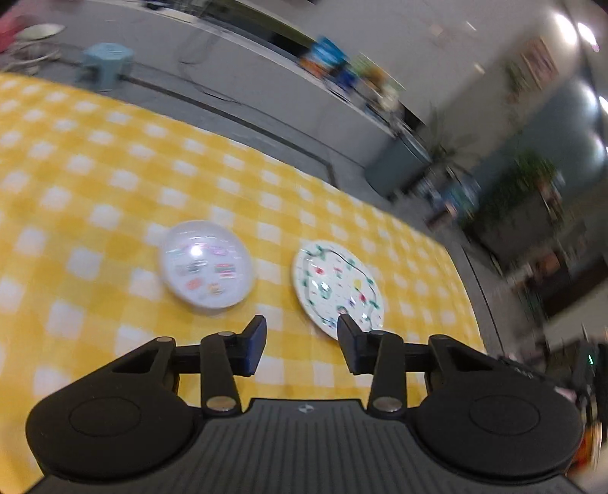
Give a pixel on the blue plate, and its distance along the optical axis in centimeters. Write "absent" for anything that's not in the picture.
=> absent
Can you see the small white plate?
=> Yes
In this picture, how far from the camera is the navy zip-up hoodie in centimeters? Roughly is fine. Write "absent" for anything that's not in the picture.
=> absent
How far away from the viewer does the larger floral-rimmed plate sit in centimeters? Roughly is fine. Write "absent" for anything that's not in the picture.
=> 36 centimeters
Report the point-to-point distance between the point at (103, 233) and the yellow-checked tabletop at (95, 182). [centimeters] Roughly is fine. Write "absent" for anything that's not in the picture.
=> 7 centimeters
